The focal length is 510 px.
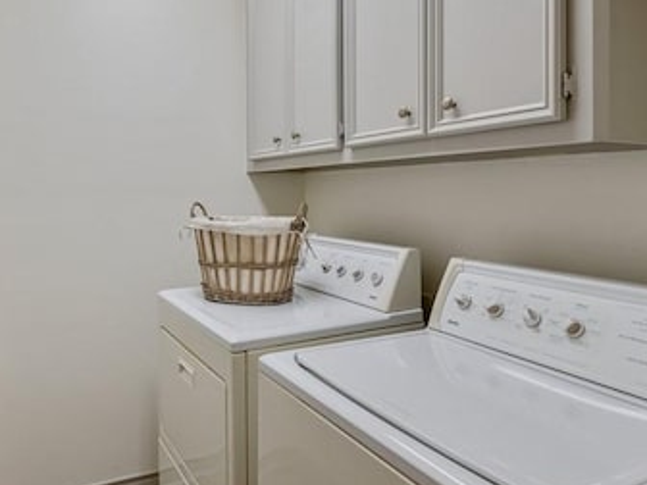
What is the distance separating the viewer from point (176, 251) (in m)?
2.17

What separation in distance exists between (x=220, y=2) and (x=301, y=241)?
4.09ft

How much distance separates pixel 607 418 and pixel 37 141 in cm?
191

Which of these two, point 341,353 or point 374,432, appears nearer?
point 374,432

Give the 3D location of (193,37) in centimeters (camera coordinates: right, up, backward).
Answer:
(-58, 91, -212)

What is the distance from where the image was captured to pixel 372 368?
1134 millimetres

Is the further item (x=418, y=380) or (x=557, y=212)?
(x=557, y=212)

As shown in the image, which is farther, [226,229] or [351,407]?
[226,229]

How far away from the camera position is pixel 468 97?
1.28m

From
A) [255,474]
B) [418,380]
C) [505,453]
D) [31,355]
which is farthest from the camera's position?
[31,355]

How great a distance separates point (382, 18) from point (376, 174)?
0.70 metres

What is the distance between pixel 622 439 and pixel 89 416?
1.84 m

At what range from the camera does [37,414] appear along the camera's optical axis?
1.91 meters

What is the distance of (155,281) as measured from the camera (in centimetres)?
213

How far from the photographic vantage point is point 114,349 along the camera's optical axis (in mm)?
2059

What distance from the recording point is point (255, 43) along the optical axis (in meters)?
2.17

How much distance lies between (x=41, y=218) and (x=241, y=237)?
90 cm

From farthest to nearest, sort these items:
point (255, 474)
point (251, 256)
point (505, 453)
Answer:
point (251, 256), point (255, 474), point (505, 453)

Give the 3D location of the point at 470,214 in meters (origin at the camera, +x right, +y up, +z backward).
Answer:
(0.44, 0.10, -1.72)

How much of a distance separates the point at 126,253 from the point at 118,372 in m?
0.50

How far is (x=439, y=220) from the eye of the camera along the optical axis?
5.97 feet

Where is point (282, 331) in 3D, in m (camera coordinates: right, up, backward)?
(-0.12, -0.23, -1.34)

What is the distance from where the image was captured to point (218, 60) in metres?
2.21
